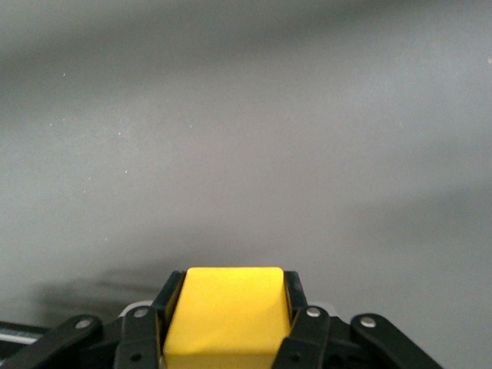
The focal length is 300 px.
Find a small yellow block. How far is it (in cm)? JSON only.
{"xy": [231, 323], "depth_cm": 11.4}
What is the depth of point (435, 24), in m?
0.376
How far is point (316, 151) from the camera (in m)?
0.414
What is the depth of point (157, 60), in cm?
40.9
